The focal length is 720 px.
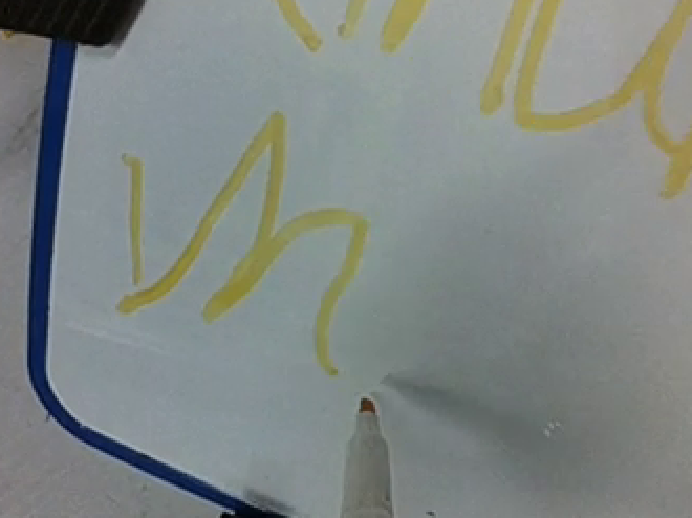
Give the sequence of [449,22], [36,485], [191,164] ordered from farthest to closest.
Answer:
[36,485] → [191,164] → [449,22]

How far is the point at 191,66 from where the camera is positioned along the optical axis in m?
0.129

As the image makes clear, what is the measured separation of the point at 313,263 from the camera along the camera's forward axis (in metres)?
0.142

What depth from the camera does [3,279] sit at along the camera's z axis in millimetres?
230

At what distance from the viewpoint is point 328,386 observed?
156 millimetres

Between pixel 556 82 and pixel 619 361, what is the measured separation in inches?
2.27

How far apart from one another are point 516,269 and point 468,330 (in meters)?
0.017

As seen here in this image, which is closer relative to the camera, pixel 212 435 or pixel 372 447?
pixel 372 447

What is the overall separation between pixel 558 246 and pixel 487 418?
0.043 metres

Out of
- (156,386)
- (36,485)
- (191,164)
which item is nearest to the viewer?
(191,164)

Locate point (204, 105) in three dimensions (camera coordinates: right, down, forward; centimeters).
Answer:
(-2.7, -2.9, 13.2)

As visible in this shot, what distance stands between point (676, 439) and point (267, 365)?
0.091 metres

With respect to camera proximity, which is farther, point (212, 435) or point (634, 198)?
point (212, 435)

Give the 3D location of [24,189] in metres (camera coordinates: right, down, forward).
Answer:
(-0.118, -0.025, 0.246)

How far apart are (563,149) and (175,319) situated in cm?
9.0

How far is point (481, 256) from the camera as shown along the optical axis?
13.3 centimetres

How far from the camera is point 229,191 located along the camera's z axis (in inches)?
5.49

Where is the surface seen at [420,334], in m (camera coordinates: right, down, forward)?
(0.015, 0.015, 0.145)

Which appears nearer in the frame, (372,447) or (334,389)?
(372,447)

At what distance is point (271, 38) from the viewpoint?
123 millimetres

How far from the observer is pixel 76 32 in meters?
0.124

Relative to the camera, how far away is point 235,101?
0.131m
